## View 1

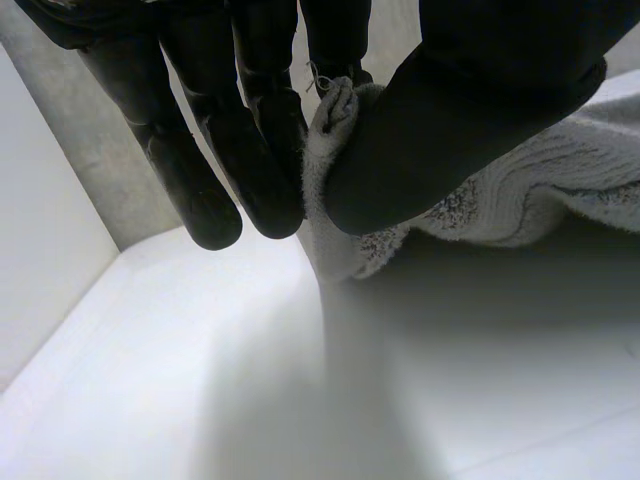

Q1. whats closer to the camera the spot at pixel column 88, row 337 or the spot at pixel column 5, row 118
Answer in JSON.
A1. {"value": "spot at pixel column 88, row 337"}

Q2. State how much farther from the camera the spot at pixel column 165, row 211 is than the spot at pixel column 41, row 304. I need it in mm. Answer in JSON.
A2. {"value_mm": 216}

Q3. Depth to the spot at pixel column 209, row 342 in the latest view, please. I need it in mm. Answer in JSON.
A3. {"value_mm": 331}

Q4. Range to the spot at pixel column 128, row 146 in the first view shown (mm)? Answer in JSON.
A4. {"value_mm": 594}

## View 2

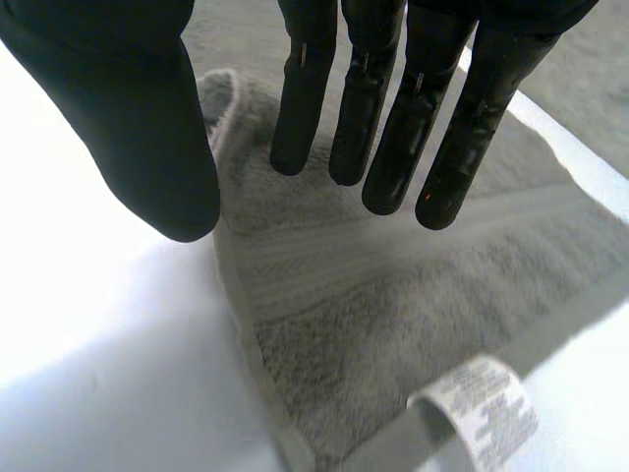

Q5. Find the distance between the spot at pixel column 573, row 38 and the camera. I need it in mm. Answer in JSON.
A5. {"value_mm": 523}

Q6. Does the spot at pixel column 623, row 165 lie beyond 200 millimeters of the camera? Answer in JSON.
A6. {"value": true}

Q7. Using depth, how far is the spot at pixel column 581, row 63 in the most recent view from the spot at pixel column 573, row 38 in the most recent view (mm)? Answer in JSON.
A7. {"value_mm": 35}

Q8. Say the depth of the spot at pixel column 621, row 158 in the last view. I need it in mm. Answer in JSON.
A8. {"value_mm": 519}

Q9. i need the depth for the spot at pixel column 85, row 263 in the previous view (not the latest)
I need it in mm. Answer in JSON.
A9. {"value_mm": 525}

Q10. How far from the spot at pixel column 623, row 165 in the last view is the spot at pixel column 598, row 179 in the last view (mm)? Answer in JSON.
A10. {"value_mm": 66}

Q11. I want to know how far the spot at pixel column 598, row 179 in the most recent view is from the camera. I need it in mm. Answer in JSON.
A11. {"value_mm": 491}

